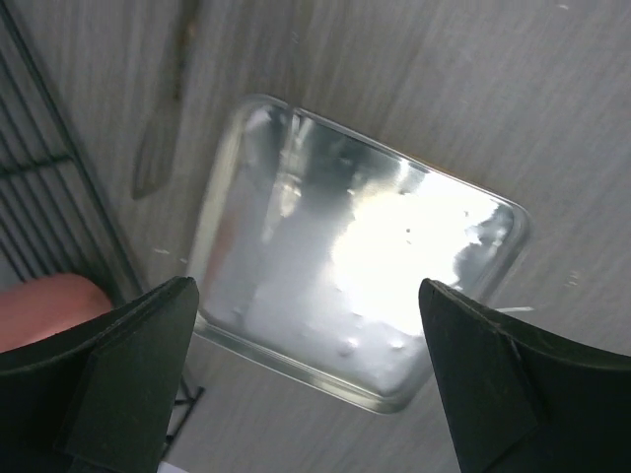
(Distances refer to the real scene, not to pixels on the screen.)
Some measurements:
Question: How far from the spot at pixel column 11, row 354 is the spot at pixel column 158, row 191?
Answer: Around 0.196 m.

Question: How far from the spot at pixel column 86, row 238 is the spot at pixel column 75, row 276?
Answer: Around 0.028 m.

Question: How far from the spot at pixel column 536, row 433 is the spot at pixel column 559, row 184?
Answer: Around 0.177 m.

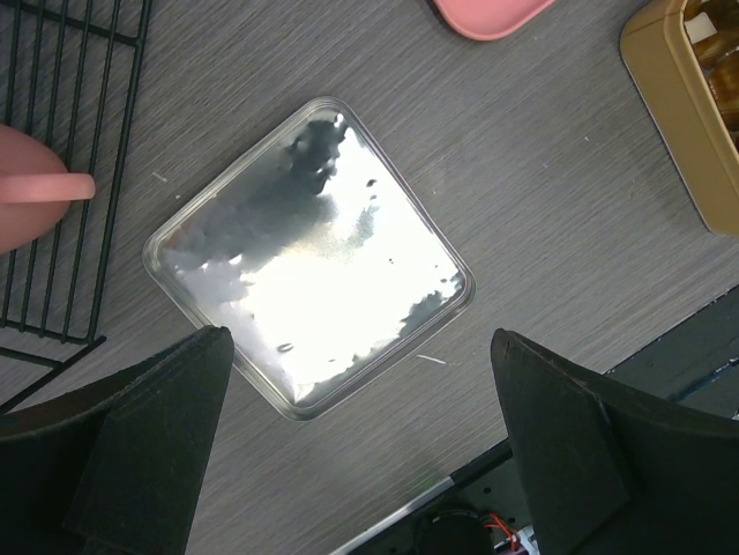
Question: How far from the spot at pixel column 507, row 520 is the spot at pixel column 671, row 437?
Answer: Around 0.401 m.

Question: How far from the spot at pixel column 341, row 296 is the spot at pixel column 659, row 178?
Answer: Around 0.254 m.

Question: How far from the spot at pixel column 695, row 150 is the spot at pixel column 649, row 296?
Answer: Around 0.115 m.

